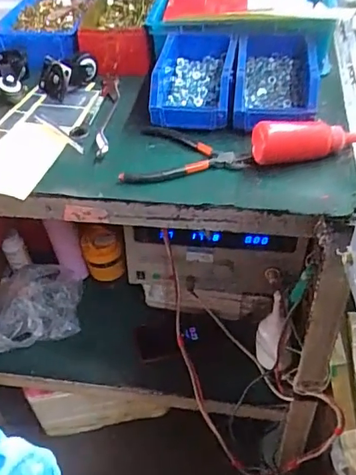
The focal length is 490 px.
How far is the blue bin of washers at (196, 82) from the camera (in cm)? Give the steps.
Endpoints: (194, 32), (194, 130)
True span ≈ 13.2 cm
Span in pixels = 130 - 32 = 98 px
Depth = focal length × true span / span in pixels = 490 × 13.2 / 98 = 66.0 cm
